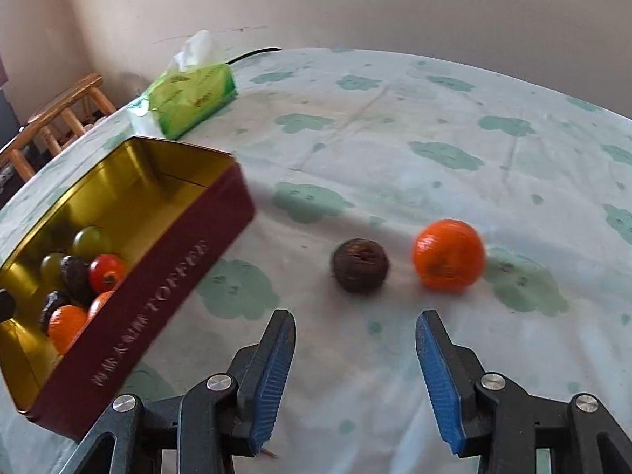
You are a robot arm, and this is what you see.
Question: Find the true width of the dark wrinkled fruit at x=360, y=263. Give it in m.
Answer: 0.036

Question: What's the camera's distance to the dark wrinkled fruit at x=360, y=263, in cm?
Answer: 19.1

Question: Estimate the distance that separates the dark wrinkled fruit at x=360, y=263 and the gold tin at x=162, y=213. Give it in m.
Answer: 0.195

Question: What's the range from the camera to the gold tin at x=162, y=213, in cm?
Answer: 26.5

